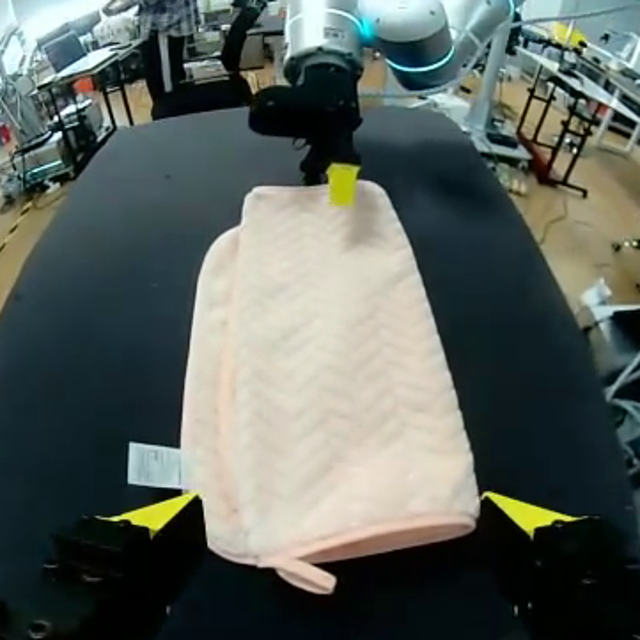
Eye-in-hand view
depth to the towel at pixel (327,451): 23.0cm.
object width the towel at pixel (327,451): 20.3cm.
